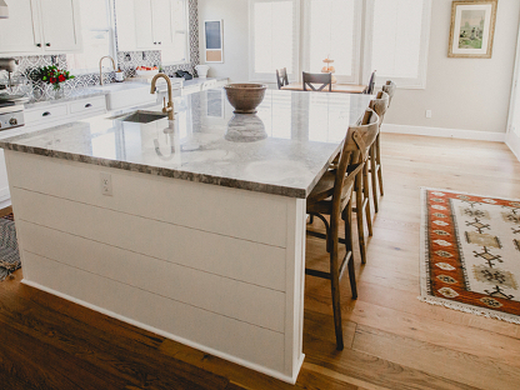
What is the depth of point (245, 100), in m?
2.826
